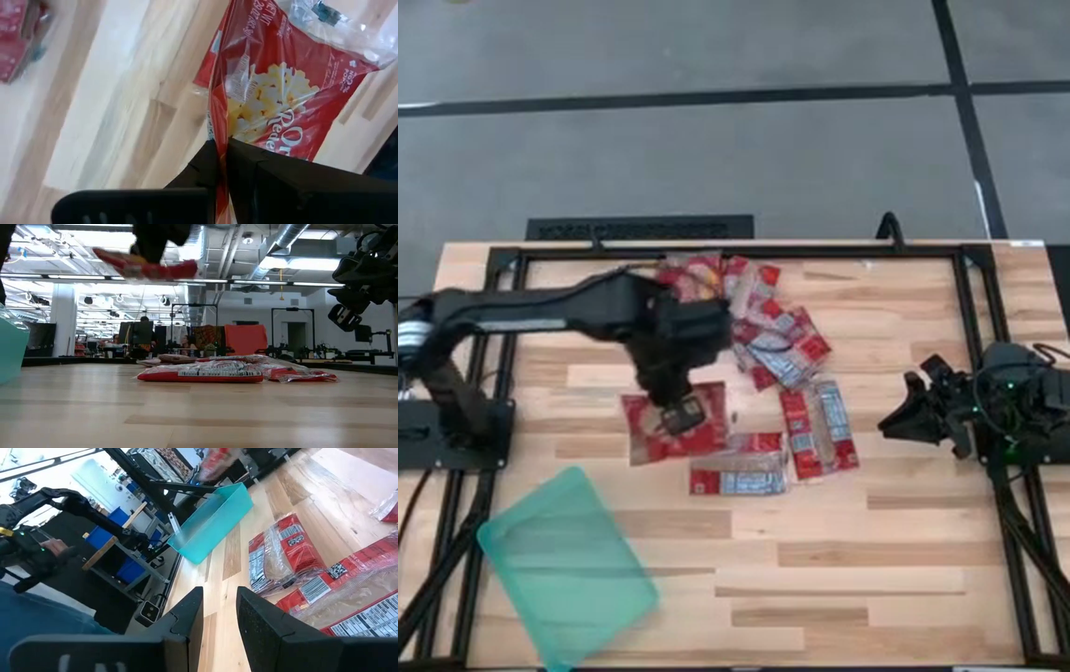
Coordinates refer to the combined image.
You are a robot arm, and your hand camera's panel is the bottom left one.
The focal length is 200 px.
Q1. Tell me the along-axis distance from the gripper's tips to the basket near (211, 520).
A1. The basket near (211, 520) is 43.2 centimeters ahead.

